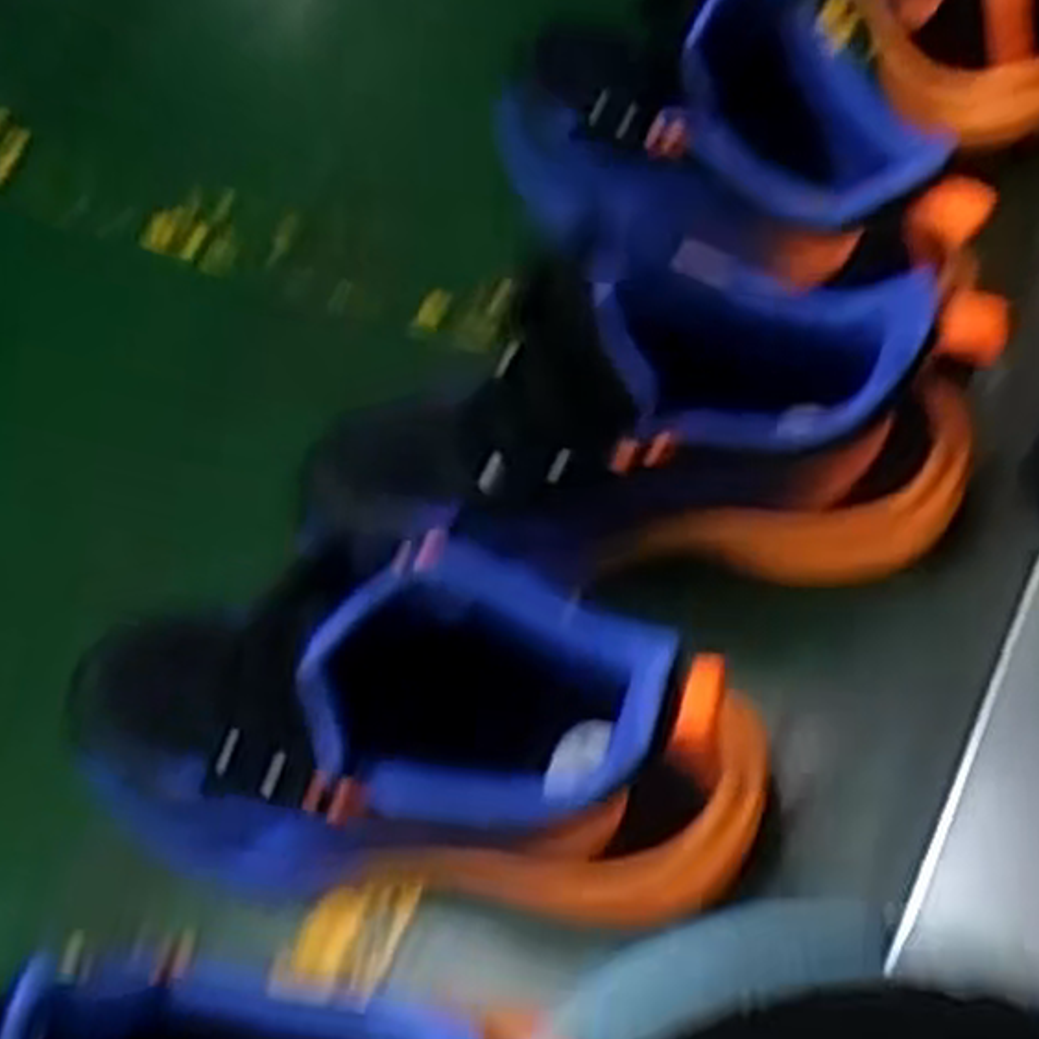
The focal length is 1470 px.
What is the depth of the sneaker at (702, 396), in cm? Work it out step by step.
Opposite edges: (318, 445), (974, 472)
Actual size parallel to the image plane ≈ 23.4 cm
Apparent size = √((974 - 318)² + (472 - 445)²) = 657 px
Depth = focal length · actual size / apparent size = 1470 · 23.4 / 657 = 52.4 cm
